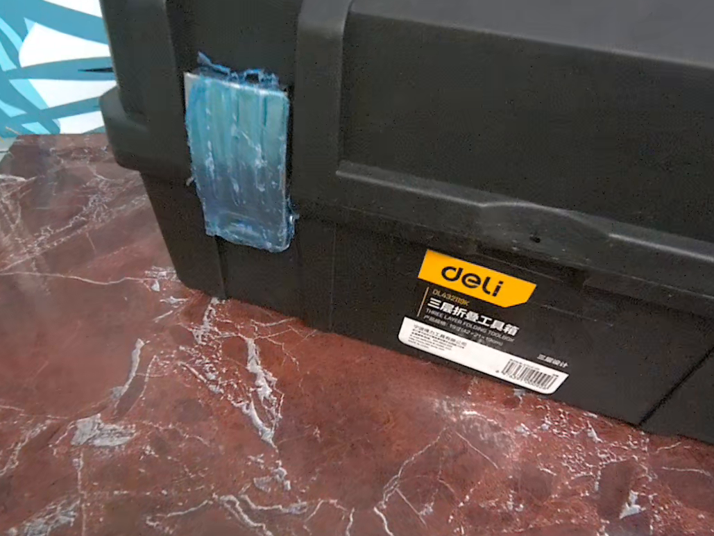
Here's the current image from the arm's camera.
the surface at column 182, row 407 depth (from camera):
23.8 cm.
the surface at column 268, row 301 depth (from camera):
28.0 cm.
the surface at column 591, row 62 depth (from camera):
15.4 cm.
